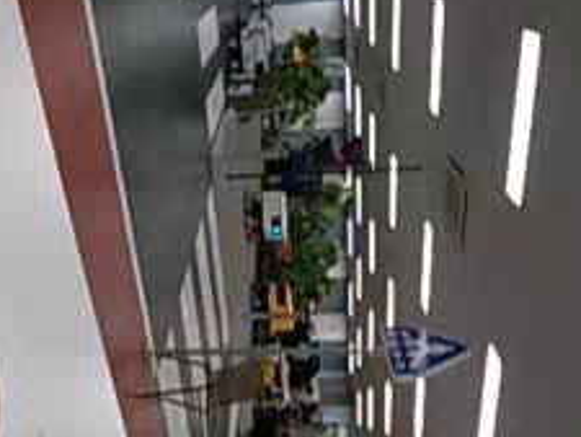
[INFO] viewer distance to the spot at column 517, row 86 (m): 4.5
[INFO] the spot at column 218, row 192 camera distance (m): 6.9
[INFO] dist the spot at column 528, row 433 to the spot at column 517, row 86 (m): 2.6
[INFO] extra depth of the spot at column 238, row 76 over the spot at column 437, row 21 (m): 2.8
[INFO] the spot at column 437, row 213 depth from viewpoint (m): 6.8
[INFO] distance between the spot at column 218, row 192 and the spot at column 238, row 76 (m): 3.1
[INFO] the spot at column 533, row 373 depth estimate (m): 4.5
